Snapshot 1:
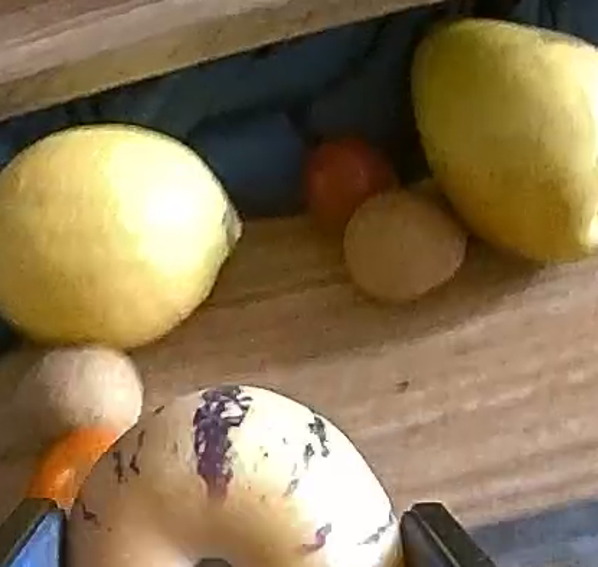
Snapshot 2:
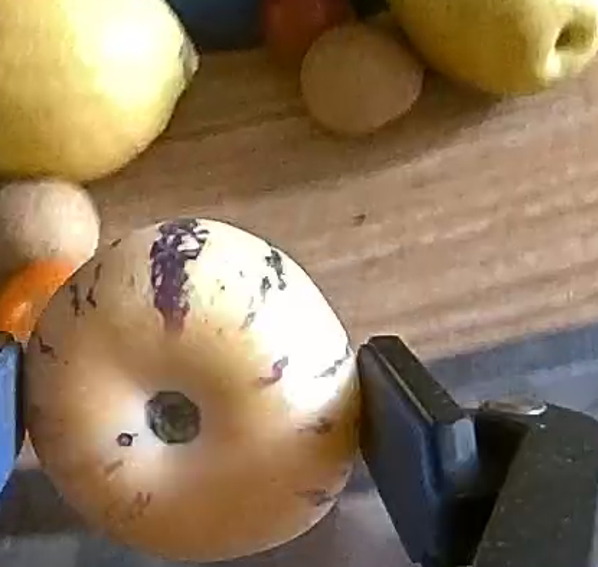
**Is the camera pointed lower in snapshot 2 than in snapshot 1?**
Yes.

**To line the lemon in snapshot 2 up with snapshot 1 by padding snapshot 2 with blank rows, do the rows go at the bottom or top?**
Top.

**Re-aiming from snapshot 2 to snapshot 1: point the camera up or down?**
Up.

